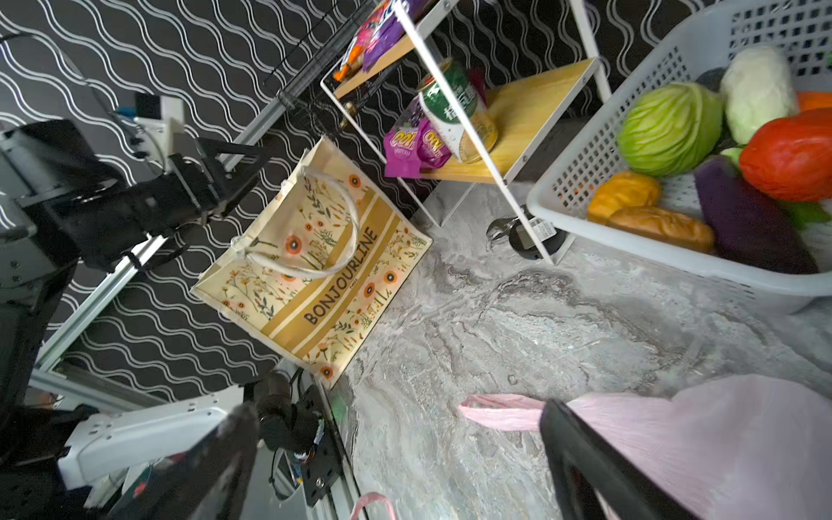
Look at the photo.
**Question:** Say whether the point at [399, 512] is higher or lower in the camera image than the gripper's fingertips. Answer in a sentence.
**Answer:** The point at [399, 512] is lower in the camera image.

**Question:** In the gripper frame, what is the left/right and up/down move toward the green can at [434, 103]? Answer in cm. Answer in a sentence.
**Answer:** To center the green can at [434, 103] on the tool axis, the gripper moves 4.5 cm to the right and 8.0 cm up.

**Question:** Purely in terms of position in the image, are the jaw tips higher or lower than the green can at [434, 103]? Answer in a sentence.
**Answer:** The jaw tips are lower in the image.

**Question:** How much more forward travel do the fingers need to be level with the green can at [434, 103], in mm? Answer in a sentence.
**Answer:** In the pointing direction, the distance still to close between the jaws and the green can at [434, 103] is 328 mm.

